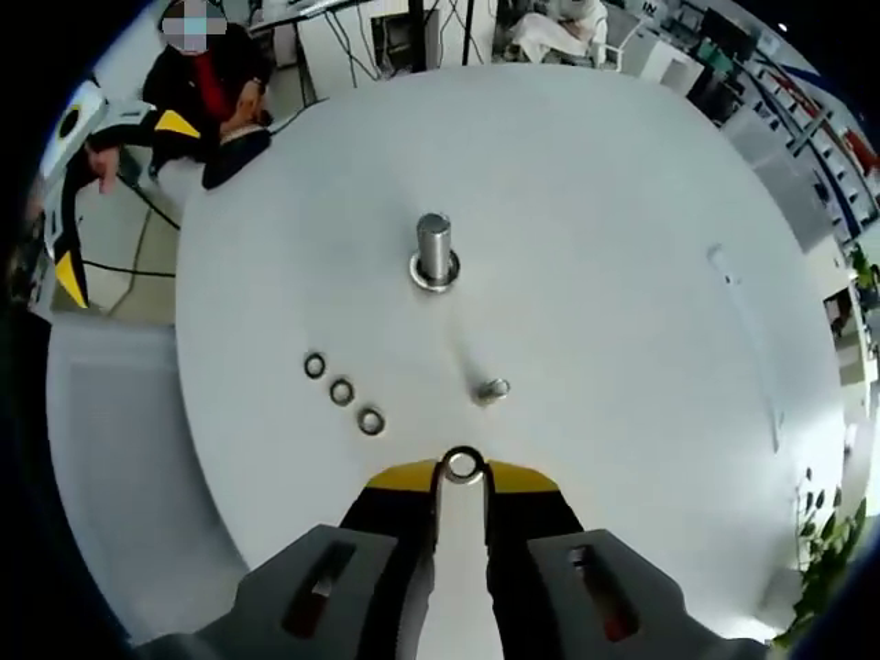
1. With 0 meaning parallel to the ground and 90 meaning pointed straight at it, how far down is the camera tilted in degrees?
74°
